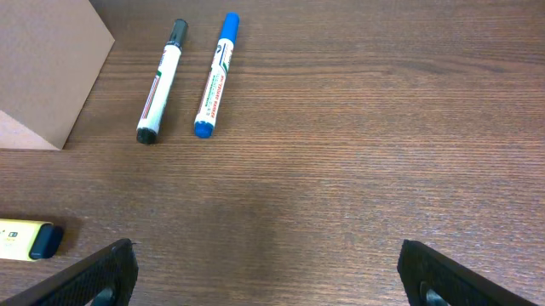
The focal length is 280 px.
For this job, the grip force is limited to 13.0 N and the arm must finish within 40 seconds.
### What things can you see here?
A black marker, a blue marker, a yellow and dark object, a plain greyish shape, a wood-grain surface and two dark gripper fingers.

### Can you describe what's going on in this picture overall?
Two markers lie near each other on a brown wood-grain surface, with a plain greyish shape in the top left corner and a yellow and dark object partly visible at the left edge. Two dark gripper fingers reach in from the bottom, and neither is holding anything.

### Which is nearest the camera out of the blue marker at (x=217, y=75) and the spot at (x=101, y=266)?
spot at (x=101, y=266)

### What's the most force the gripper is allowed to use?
13.0 N

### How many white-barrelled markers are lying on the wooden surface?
Two

### What's the camera's distance to the black marker at (x=160, y=82)? Use m. Roughly is fine.
0.24

